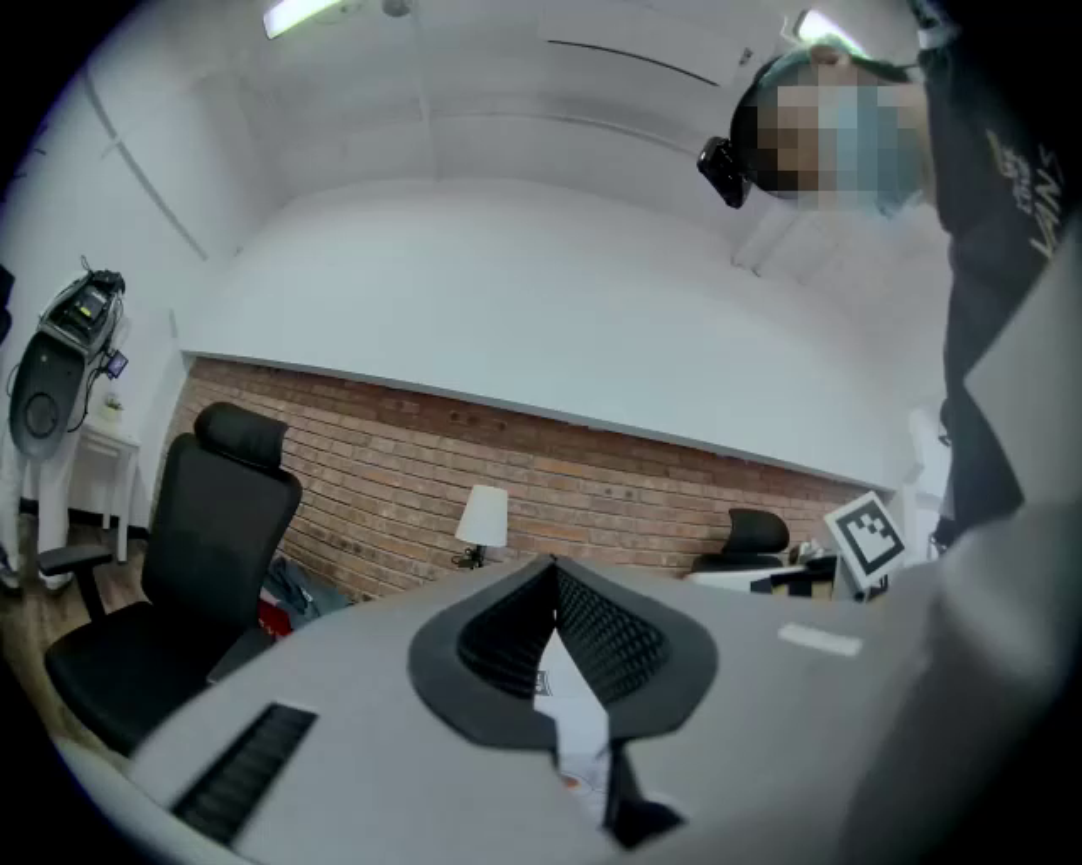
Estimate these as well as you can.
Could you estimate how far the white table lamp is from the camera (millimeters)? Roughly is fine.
The white table lamp appears at a camera distance of 715 mm.
